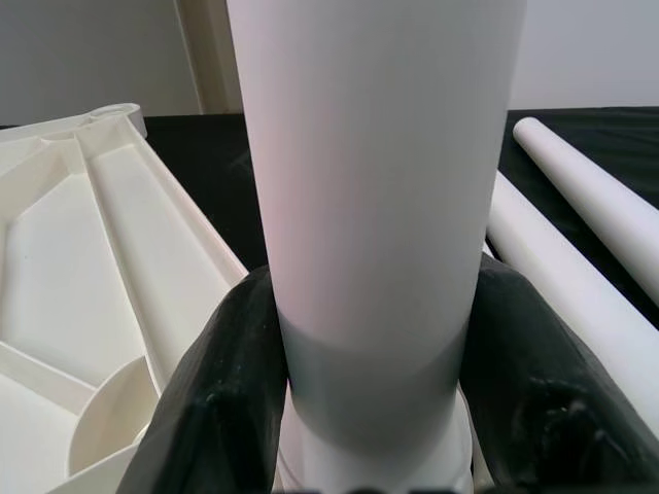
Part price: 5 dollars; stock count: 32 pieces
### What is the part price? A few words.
5 dollars

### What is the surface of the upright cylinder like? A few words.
Smooth, plain and white

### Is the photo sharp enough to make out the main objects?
Yes, the main objects are clear enough to make out.

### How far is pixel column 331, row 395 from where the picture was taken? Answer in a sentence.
The picture puts pixel column 331, row 395 at a depth of 7.2 centimetres.

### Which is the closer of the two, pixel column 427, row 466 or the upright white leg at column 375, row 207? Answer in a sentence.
Measured from the camera, the closer of pixel column 427, row 466 and the upright white leg at column 375, row 207 is the upright white leg at column 375, row 207.

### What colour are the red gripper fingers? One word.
Black

